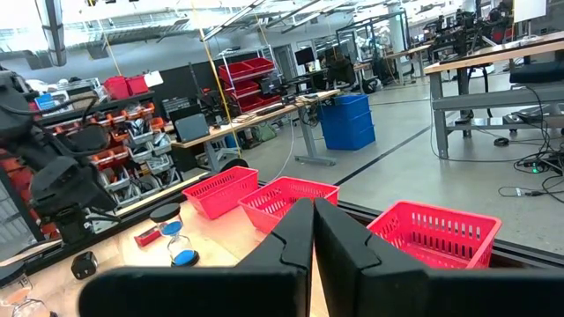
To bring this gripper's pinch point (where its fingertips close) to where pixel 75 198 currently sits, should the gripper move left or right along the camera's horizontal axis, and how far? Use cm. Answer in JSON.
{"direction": "left", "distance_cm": 32.9}

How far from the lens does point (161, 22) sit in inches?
161.44

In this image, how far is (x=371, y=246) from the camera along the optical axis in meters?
0.07

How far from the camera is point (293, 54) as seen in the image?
485.4cm

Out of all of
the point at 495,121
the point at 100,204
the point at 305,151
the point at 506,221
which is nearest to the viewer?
the point at 100,204

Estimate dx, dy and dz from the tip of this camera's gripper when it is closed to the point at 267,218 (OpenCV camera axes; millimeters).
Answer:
(-38, 72, 338)

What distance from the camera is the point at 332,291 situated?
0.252 feet

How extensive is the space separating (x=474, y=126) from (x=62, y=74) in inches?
202.23

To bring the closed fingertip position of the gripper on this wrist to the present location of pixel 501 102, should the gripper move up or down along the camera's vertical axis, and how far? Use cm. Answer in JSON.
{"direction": "up", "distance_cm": 40.1}

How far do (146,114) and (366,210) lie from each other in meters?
2.09

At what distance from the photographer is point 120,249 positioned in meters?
0.58

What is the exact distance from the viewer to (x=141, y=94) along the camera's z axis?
6.731 ft

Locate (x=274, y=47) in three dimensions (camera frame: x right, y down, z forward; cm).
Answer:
(-17.6, -191.9, 478.8)

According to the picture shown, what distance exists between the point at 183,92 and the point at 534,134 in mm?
4301

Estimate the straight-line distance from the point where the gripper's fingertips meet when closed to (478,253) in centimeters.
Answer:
21.5

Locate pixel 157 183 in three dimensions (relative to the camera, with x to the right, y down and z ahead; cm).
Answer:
(-97.4, 17.2, 217.0)

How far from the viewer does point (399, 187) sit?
2.15 m

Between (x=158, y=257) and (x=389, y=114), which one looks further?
(x=389, y=114)

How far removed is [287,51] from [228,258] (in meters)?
4.82

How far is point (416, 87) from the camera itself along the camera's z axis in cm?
515.4

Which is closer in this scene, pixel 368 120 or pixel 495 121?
pixel 495 121

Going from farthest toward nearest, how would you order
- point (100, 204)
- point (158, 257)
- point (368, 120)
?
point (368, 120), point (158, 257), point (100, 204)

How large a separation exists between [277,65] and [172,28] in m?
1.71

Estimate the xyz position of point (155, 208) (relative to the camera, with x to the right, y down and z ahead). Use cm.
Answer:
(-32.2, 11.7, 70.6)

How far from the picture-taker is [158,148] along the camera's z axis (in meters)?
2.08

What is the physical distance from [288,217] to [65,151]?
49.2cm
